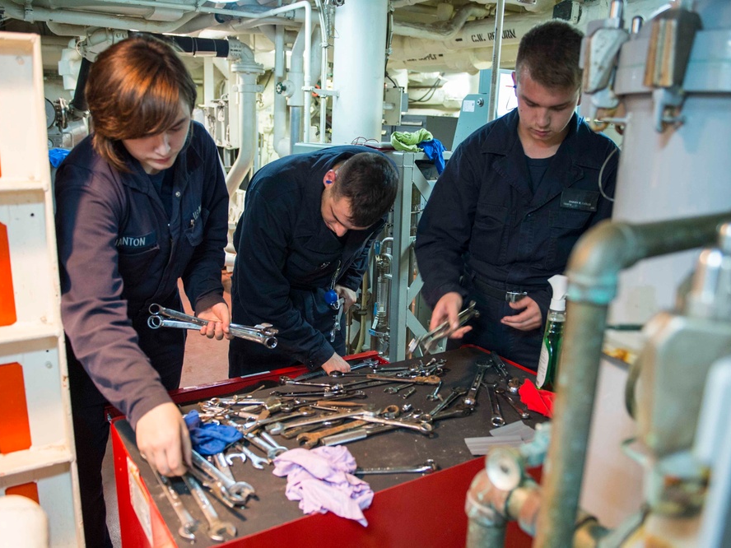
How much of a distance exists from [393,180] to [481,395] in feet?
2.05

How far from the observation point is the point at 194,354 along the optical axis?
3.87 meters

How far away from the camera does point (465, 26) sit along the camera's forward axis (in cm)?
479

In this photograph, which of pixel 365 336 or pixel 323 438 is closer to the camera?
pixel 323 438

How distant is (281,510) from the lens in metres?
0.95

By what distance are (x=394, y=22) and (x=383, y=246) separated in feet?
8.71

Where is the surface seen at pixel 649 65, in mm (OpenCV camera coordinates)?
(285, -209, 616)

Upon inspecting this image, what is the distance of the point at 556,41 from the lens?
1.50 metres

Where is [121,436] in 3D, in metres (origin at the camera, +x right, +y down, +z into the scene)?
(-0.46, 0.31, 1.16)

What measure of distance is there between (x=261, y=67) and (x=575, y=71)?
12.4 ft

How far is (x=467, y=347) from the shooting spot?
5.59ft

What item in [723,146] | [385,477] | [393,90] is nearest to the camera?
[723,146]

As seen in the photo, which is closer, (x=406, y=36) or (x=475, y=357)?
(x=475, y=357)

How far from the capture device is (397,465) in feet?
3.57

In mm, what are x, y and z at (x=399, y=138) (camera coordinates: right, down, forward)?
(146, -580, 2625)

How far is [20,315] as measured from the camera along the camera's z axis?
1214 mm

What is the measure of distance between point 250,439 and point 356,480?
250 millimetres

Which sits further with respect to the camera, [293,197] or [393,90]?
[393,90]

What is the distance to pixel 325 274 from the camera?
1.96 m

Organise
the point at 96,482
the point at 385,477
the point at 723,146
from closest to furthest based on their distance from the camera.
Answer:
the point at 723,146, the point at 385,477, the point at 96,482

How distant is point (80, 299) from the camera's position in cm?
117

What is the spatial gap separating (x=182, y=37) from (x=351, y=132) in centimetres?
137

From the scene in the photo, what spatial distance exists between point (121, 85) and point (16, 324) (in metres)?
0.52
